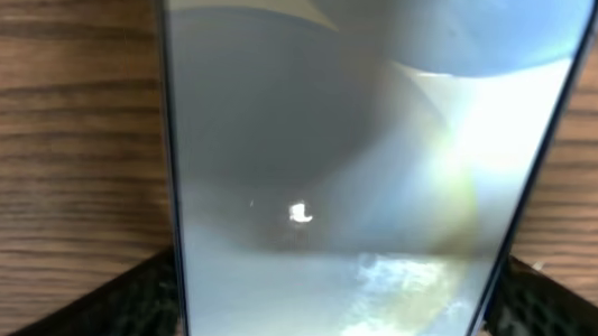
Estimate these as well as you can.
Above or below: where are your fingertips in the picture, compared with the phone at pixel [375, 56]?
below
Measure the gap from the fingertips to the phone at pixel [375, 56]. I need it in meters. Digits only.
0.058
